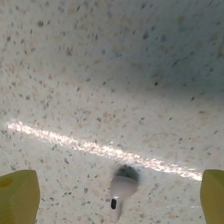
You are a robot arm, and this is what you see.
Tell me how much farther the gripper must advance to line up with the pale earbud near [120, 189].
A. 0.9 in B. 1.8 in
B
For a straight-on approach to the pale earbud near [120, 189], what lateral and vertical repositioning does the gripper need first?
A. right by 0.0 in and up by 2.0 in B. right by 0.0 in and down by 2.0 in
B
